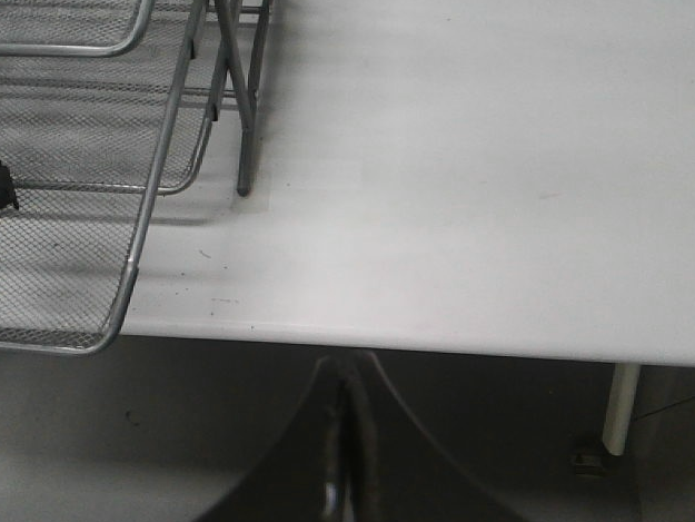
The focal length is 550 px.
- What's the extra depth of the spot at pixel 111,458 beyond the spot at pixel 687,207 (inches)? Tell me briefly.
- Estimated 24.2 inches.
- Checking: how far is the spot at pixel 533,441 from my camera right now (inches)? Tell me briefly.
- Estimated at 39.9 inches.
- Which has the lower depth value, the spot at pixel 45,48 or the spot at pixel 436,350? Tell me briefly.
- I'd say the spot at pixel 45,48.
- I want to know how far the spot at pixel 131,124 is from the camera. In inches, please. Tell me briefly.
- It's 18.1 inches away.
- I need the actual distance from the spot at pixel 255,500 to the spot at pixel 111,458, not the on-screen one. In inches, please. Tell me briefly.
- About 44.1 inches apart.
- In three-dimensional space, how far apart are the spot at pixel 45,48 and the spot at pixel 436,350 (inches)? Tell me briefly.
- Roughly 12.0 inches.
